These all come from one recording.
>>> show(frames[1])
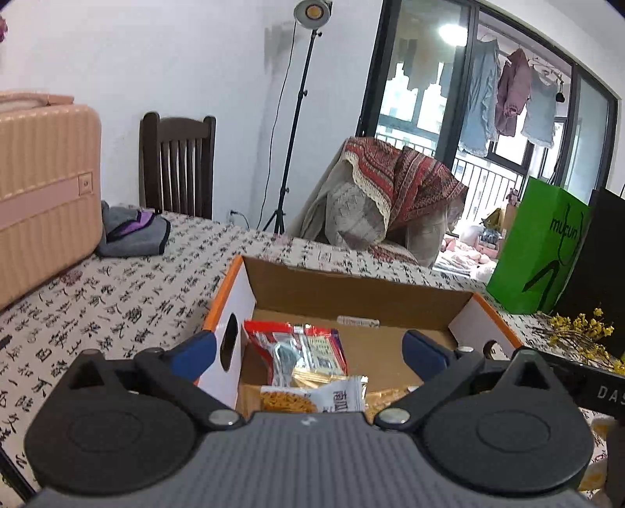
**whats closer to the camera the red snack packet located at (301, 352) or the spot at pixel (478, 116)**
red snack packet located at (301, 352)

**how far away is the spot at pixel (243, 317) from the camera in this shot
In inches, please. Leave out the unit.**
11.8

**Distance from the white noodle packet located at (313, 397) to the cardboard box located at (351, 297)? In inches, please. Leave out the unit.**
7.6

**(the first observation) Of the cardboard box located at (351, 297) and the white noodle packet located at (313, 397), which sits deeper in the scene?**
cardboard box

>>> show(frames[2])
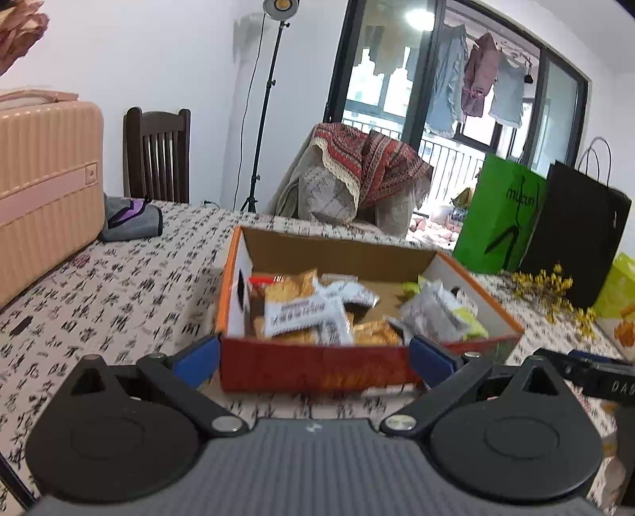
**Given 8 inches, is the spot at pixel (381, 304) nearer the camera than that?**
No

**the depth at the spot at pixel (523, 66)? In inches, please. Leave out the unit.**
80.8

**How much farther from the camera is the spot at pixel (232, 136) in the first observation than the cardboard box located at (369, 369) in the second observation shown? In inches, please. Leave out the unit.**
40.9

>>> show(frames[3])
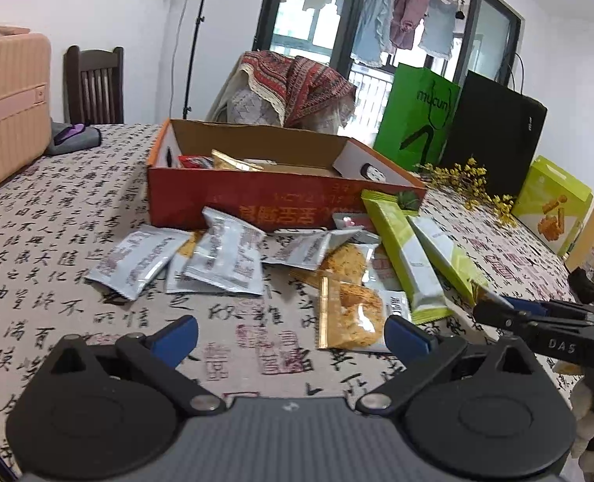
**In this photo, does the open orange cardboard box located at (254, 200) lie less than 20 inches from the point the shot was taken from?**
Yes

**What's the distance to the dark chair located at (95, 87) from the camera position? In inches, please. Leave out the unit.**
28.3

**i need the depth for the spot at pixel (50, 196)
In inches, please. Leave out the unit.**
10.9

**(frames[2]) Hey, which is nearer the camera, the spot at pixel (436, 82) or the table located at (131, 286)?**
table located at (131, 286)

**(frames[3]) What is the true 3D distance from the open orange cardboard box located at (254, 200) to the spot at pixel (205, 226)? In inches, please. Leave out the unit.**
2.2

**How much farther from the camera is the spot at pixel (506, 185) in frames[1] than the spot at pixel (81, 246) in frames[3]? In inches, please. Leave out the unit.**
115.6

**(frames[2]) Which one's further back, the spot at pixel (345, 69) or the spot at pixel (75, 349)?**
spot at pixel (345, 69)

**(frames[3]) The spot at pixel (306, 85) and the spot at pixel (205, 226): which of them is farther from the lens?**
spot at pixel (306, 85)

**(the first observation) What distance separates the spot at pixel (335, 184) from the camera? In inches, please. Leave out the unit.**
43.2

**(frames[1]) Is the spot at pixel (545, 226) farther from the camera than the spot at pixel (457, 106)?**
No

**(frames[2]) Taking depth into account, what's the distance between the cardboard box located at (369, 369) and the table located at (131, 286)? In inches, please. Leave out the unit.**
12.1

